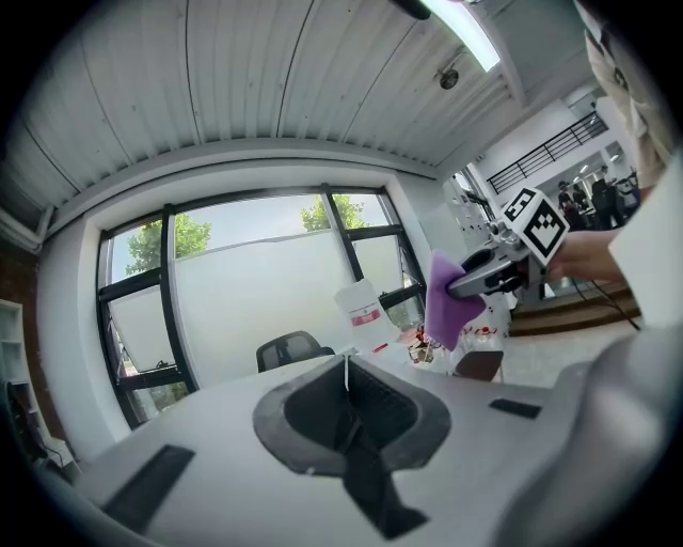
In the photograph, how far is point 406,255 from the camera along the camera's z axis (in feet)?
6.62

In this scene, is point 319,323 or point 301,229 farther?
point 301,229

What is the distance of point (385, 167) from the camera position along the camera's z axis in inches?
75.28

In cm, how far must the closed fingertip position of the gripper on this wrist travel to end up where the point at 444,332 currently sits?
22.1

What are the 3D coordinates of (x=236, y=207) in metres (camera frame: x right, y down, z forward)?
(-1.074, -0.662, 1.402)

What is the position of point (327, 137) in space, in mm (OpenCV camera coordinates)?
(-160, -1472, 1439)

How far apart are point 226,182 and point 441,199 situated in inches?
115.61

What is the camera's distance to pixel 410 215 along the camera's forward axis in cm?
187.6

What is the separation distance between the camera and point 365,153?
1664 millimetres

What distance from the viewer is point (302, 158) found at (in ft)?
4.65

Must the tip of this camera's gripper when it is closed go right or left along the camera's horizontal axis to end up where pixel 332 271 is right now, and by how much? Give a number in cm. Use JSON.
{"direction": "left", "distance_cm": 10.3}

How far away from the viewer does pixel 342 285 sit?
5.248 ft

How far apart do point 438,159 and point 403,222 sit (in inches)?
61.52

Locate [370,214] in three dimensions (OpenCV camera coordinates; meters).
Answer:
(0.388, -0.785, 2.063)

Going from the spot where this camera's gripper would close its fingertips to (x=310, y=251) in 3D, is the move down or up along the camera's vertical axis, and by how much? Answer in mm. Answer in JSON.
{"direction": "up", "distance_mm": 263}

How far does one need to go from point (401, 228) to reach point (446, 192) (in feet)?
4.88

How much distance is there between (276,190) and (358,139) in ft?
3.71

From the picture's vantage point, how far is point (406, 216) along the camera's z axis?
1944 millimetres

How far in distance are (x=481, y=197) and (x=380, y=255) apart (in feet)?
19.99

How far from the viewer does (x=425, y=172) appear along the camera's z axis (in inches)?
85.54

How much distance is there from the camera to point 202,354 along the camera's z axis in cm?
99.1

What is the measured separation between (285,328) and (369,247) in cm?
125.6

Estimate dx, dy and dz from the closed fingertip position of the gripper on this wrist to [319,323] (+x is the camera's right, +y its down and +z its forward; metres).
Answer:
(-0.212, 0.409, 1.316)

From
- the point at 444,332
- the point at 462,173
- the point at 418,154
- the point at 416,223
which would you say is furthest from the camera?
the point at 462,173

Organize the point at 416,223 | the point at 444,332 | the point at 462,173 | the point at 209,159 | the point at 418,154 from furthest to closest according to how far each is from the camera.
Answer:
the point at 462,173
the point at 418,154
the point at 416,223
the point at 209,159
the point at 444,332

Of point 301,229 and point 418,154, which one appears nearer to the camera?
point 301,229
